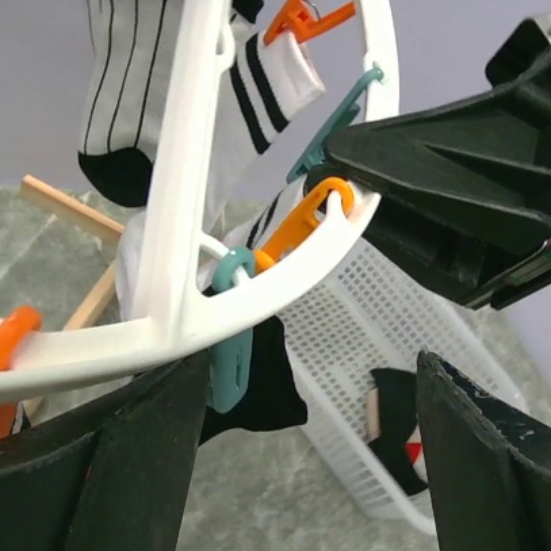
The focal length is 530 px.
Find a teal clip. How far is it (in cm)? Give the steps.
Pixel: (348, 111)
Edge pixels: (295, 179), (379, 67)
Size in pixels = √((379 − 295)² + (179 − 67)²) = 140 px
Actual size ≈ 5.3 cm
Distance = focal length × actual size / size in pixels = 530 × 5.3 / 140 = 20.1 cm
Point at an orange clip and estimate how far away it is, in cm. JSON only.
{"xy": [297, 18], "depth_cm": 19.6}
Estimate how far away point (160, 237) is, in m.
0.123
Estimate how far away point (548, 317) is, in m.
0.907
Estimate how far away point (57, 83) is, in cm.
50.3
